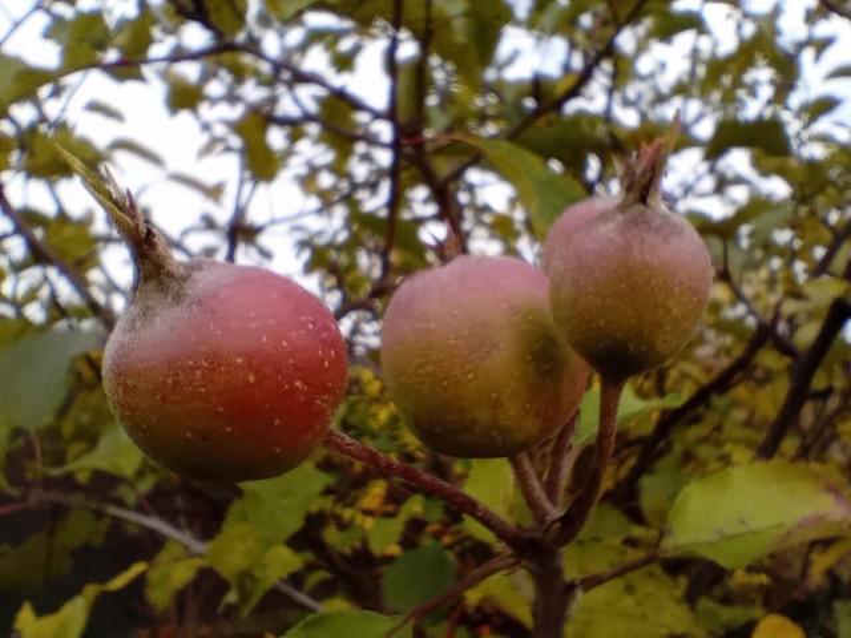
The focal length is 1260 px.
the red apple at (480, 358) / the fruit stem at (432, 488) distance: 1.6 cm
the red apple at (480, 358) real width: 2.4 cm
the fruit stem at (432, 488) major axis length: 2.8 cm
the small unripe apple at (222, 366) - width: 2.4 cm
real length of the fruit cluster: 6.6 cm
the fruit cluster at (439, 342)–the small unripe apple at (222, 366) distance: 2.9 cm
